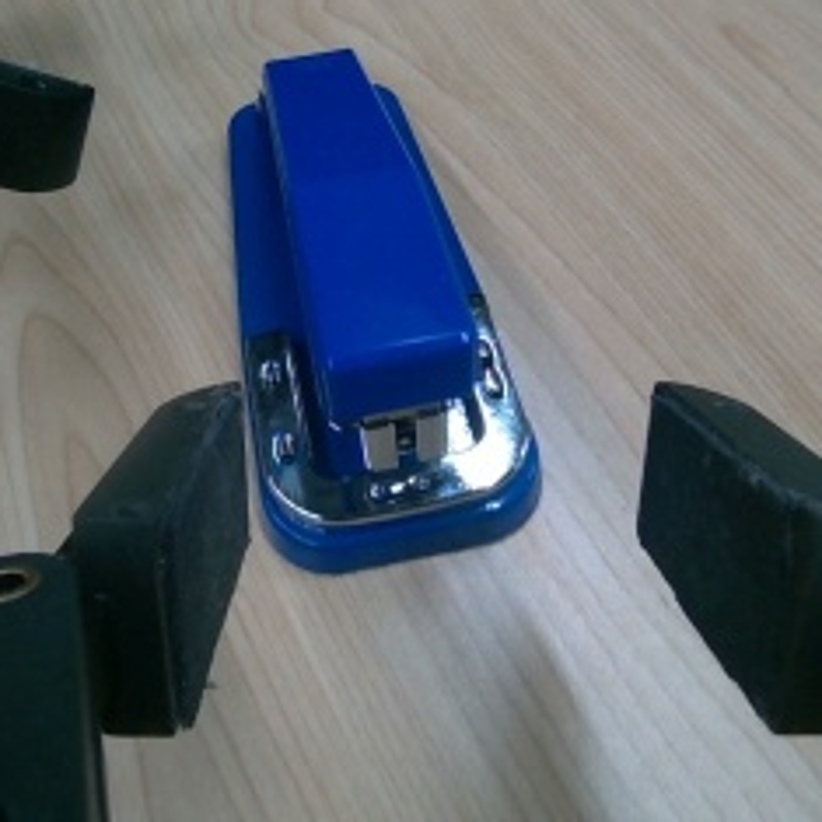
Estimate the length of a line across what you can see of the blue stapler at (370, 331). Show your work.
True size ≈ 11.3 cm
Endpoints: (316, 57), (415, 554)
Apparent size = √((415 - 316)² + (554 - 57)²) = 507 px
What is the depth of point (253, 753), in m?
0.14
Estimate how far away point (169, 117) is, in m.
0.23
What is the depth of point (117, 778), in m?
0.14
